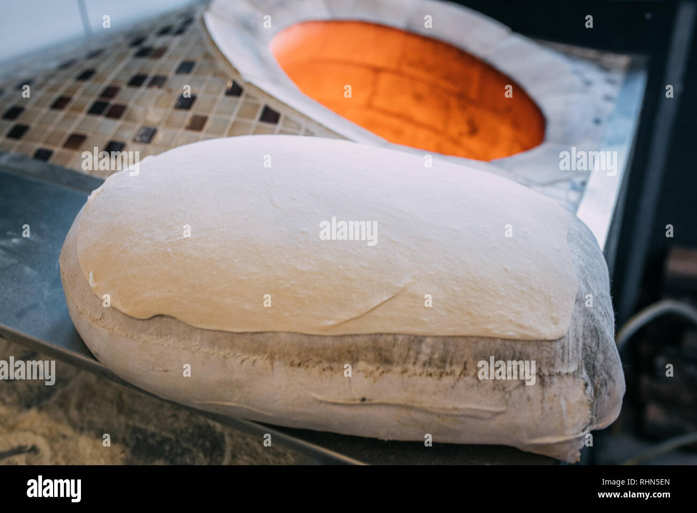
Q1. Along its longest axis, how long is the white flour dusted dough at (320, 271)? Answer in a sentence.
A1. The longest measurement of the white flour dusted dough at (320, 271) is around 16.9 in.

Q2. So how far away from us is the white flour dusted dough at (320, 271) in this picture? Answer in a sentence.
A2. In this image, the depth of the white flour dusted dough at (320, 271) is roughly 22.8 in.

